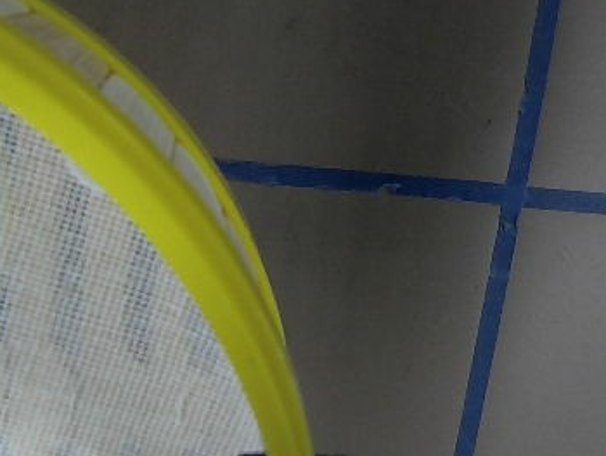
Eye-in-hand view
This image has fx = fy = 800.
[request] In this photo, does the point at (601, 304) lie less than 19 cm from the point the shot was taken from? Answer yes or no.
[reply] No
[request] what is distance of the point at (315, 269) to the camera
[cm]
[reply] 38.2 cm
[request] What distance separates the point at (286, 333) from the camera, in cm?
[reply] 39.0 cm
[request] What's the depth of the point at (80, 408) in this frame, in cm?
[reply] 16.2 cm
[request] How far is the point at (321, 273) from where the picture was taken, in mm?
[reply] 383 mm
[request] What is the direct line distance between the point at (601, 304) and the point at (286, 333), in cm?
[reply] 15.4 cm
